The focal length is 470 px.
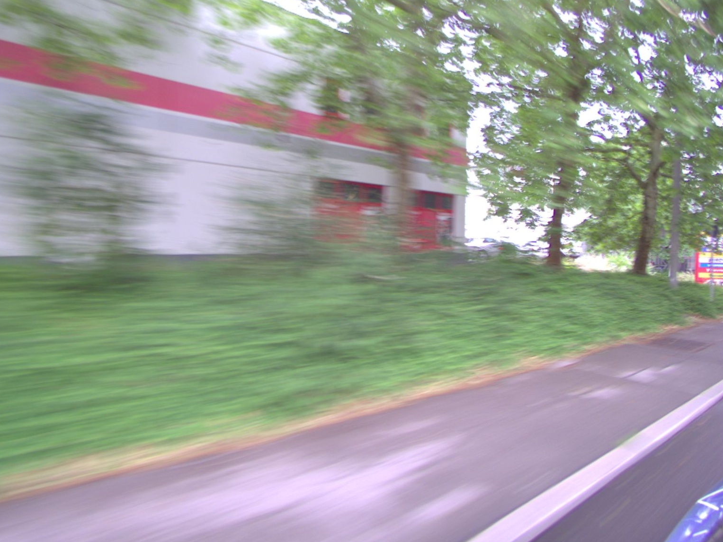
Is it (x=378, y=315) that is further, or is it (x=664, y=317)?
(x=664, y=317)

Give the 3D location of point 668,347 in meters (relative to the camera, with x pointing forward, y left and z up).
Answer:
(8.58, -5.37, -1.29)

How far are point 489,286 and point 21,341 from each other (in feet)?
20.2

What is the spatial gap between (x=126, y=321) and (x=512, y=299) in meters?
5.43

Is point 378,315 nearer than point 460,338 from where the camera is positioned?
Yes

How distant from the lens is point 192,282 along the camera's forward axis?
4.94 metres

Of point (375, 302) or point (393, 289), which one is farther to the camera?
point (393, 289)

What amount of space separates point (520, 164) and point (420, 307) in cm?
231

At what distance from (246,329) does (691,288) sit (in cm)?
1520

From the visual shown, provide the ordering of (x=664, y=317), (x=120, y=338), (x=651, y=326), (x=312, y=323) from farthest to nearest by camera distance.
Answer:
(x=664, y=317)
(x=651, y=326)
(x=312, y=323)
(x=120, y=338)

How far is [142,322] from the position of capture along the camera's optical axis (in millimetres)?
4137

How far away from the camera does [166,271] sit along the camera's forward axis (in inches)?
246

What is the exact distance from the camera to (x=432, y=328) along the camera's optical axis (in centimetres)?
609

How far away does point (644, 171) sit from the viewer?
891 inches

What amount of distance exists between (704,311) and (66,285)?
1623 centimetres

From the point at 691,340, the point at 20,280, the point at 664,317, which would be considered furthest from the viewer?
the point at 664,317

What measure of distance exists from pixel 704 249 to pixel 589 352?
23.4m

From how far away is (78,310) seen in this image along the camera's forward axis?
5.18 metres

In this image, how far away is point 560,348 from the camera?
762 centimetres

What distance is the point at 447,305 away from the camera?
6446 millimetres

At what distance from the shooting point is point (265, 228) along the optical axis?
5696mm

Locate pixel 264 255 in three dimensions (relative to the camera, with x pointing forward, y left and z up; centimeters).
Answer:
(558, 117, 18)

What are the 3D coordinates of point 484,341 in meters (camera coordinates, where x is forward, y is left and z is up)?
(6.61, -1.68, -0.93)
